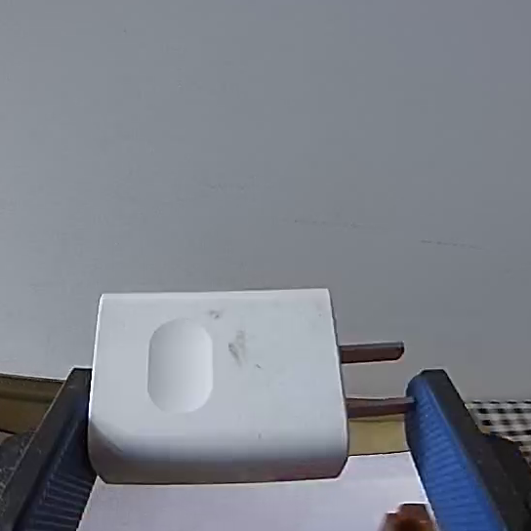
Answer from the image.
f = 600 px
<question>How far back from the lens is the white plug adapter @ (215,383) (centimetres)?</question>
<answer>10.4</answer>
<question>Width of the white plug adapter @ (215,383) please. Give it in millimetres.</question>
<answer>45</answer>
